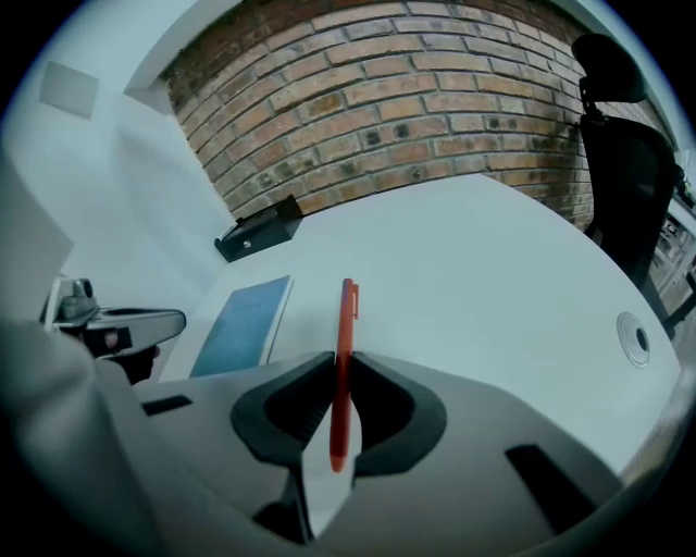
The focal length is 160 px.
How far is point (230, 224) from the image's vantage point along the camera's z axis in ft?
1.572

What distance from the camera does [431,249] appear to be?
212 mm

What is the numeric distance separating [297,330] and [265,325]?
0.042 metres

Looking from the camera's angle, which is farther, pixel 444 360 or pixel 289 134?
pixel 289 134

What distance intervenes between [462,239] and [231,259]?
1.837ft

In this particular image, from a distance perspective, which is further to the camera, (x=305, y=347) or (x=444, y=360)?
(x=305, y=347)

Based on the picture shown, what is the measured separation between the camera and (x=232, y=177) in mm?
402

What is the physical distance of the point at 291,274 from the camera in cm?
27.9

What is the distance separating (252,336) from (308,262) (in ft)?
0.499

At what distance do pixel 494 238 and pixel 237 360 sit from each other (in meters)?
0.375

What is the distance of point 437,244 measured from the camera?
0.215m

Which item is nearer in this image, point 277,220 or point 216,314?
point 216,314

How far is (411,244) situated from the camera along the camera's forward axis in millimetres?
233

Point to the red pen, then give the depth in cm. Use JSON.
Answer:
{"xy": [345, 316], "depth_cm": 13.3}

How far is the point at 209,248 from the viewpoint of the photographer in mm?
403

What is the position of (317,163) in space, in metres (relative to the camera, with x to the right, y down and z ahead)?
(-0.081, -0.299, 0.389)

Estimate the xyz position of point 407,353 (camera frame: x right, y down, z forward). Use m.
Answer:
(0.053, 0.070, 0.134)

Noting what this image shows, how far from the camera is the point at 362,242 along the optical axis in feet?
0.911
